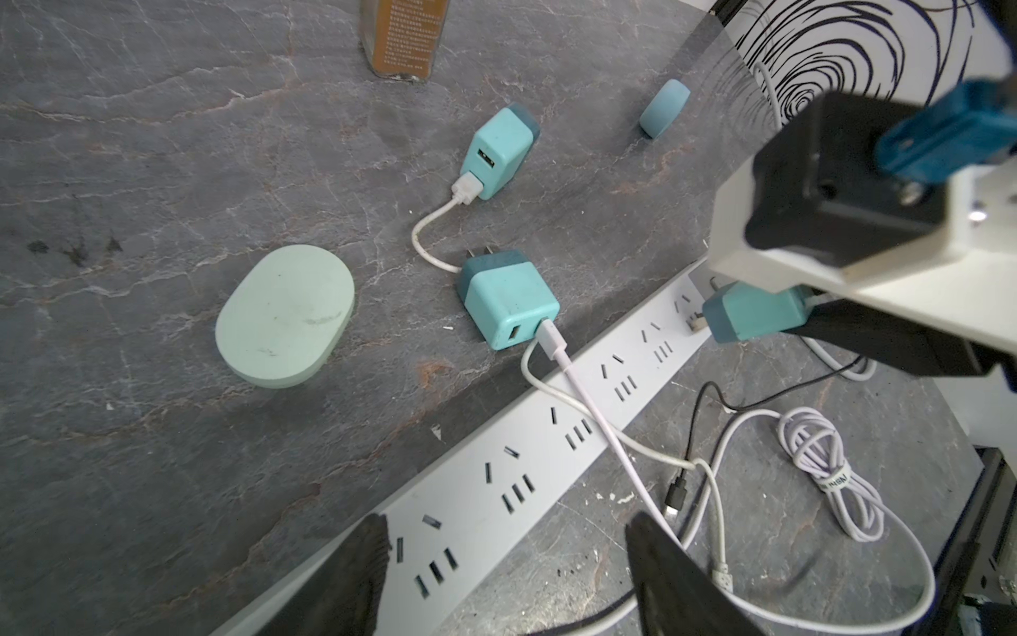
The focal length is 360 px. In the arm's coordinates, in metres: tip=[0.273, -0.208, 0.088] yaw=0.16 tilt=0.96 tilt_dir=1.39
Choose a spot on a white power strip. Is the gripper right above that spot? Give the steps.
White power strip: pixel (482, 495)
Where the gripper would land: (449, 513)
Error right in the picture ≈ 0.013 m
Error up in the picture ≈ 0.006 m
Picture right, in the arm's axes = (cos(yaw), sin(yaw)) = (cos(0.16), sin(0.16)) = (0.987, 0.159)
Picture up, in the arm's axes = (-sin(yaw), cos(yaw)) = (-0.159, 0.987)
Move = error right * picture right + error up * picture up = 0.013 * (0.987, 0.159) + 0.006 * (-0.159, 0.987) = (0.012, 0.008) m
Target = tip + move = (0.273, -0.208) + (0.012, 0.008) = (0.285, -0.200) m
Distance to move = sqrt(0.012^2 + 0.008^2) = 0.014 m
Lined up (within 0.02 m)? 0.014 < 0.02, so yes
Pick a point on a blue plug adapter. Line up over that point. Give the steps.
Blue plug adapter: pixel (503, 140)
Where the gripper would land: (449, 513)
Error right in the picture ≈ 0.019 m
Error up in the picture ≈ 0.186 m
Picture right, in the arm's axes = (cos(yaw), sin(yaw)) = (cos(0.16), sin(0.16)) = (0.987, 0.159)
Picture up, in the arm's axes = (-sin(yaw), cos(yaw)) = (-0.159, 0.987)
Move = error right * picture right + error up * picture up = 0.019 * (0.987, 0.159) + 0.186 * (-0.159, 0.987) = (-0.011, 0.187) m
Target = tip + move = (0.273, -0.208) + (-0.011, 0.187) = (0.262, -0.021) m
Distance to move = sqrt((-0.011)^2 + 0.187^2) = 0.187 m
Lined up to begin with (within 0.02 m)? 0.187 >= 0.02, so no
